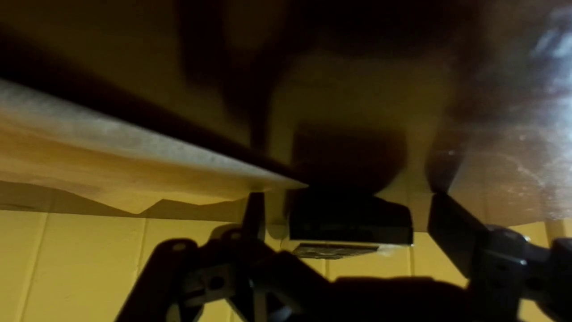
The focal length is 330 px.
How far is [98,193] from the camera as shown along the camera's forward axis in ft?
0.571

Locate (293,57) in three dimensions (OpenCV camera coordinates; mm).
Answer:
(1, -20, 61)

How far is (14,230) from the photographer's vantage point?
27.6cm

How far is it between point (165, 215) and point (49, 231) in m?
0.107

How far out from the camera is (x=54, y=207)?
0.252 meters

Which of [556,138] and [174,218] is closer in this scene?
[556,138]

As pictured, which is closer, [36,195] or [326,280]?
[326,280]

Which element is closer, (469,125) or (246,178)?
(469,125)

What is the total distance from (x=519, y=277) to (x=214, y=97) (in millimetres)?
93

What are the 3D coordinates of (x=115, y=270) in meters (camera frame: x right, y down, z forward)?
(-0.146, 0.091, 0.277)

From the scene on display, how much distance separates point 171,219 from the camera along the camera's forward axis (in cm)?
28.7

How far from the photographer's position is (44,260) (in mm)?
273

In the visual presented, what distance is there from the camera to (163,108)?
0.275ft

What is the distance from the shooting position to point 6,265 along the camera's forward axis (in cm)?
26.9

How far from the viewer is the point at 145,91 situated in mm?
76

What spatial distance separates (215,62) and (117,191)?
134 millimetres

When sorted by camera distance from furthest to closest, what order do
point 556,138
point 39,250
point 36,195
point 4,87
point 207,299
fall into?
point 39,250 → point 36,195 → point 207,299 → point 556,138 → point 4,87

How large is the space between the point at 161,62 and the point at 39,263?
0.964ft

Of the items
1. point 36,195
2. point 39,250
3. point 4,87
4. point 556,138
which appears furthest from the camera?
point 39,250

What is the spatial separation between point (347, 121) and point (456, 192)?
0.301 ft

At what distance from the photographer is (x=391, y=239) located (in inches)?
5.52

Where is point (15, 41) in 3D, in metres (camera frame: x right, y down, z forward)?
(-0.050, -0.022, 0.060)

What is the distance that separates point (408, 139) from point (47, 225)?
309mm
